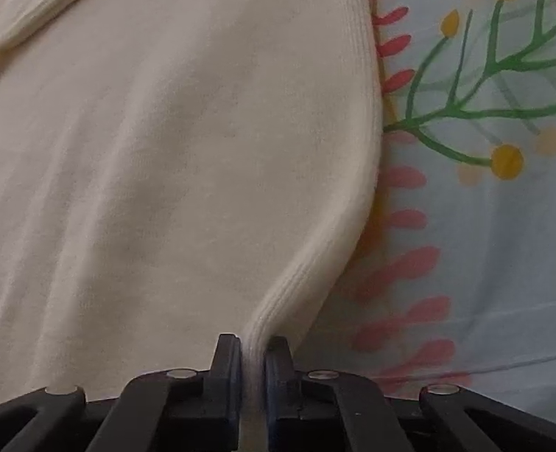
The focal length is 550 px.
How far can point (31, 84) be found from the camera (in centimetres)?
38.7

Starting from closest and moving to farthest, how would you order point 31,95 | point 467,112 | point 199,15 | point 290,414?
point 290,414
point 467,112
point 199,15
point 31,95

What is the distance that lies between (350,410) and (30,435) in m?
0.050

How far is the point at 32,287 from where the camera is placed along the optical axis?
0.952 feet

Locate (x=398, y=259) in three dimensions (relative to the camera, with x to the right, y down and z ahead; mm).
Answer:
(40, 11, 179)

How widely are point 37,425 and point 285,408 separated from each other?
4.2 centimetres

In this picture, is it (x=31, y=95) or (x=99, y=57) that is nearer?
(x=99, y=57)

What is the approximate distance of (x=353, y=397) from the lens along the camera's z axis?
3.53 inches

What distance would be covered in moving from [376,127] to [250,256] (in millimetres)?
67

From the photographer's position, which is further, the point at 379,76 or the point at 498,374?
the point at 379,76

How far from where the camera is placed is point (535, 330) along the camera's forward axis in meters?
0.142

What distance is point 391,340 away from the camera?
0.563 feet

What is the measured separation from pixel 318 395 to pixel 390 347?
0.079 meters

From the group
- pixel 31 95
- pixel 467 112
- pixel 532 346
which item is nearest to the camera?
pixel 532 346

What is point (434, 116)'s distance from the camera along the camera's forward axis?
0.187 m

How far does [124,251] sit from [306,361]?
0.107 m

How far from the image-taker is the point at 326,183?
19.8 centimetres

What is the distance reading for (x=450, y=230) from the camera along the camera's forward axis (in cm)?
17.0

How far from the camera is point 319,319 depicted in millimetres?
188

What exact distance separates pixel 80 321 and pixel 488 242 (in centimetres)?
18.4

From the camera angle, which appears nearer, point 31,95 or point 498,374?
point 498,374

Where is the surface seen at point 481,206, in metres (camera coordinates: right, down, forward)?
(0.064, -0.006, 0.165)

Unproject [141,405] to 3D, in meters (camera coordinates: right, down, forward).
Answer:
(-0.022, 0.029, 0.083)
